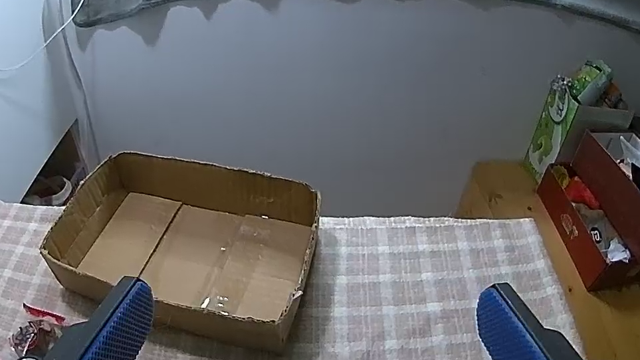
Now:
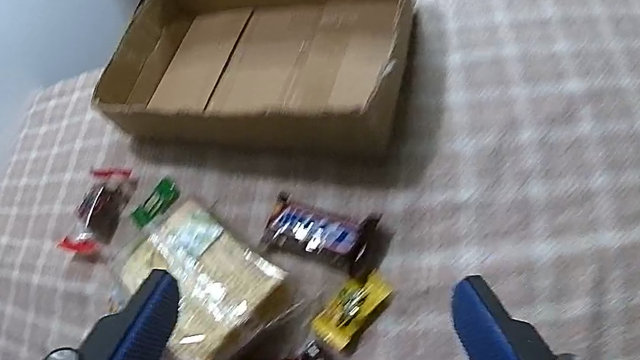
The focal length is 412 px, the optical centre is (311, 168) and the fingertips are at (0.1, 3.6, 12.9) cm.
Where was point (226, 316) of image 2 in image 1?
out of view
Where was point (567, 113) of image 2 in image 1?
[424, 328]
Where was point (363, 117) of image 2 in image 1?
[274, 327]
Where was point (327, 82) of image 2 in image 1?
[241, 287]
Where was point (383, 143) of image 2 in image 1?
[282, 342]
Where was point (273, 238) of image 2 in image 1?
out of view
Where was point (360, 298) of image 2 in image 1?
out of view
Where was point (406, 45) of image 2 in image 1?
[309, 271]
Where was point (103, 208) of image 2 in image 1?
[37, 344]
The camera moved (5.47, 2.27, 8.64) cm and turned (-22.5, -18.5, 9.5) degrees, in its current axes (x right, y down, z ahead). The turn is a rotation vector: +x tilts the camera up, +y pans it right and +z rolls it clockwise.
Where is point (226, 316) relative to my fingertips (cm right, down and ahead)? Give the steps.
In image 1: out of view, so can't triangulate
Depth by eye ≈ 21.1 cm
Right of the camera ≈ -4.6 cm
Down from the camera ≈ 8.1 cm
Offset = (right, down, depth) - fingertips = (-4.6, 8.1, 21.1) - (0.1, 3.6, 12.9) = (-4.7, 4.5, 8.2) cm
Would the fingertips close on that exact spot? no
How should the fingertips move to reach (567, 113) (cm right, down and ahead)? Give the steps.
In image 1: (424, 328)
Lens distortion: too large to triangulate
Depth by eye ≈ 24.3 cm
Right of the camera ≈ 17.7 cm
Down from the camera ≈ -3.9 cm
Offset = (right, down, depth) - fingertips = (17.7, -3.9, 24.3) - (0.1, 3.6, 12.9) = (17.6, -7.5, 11.4) cm
Would the fingertips close on that exact spot? no
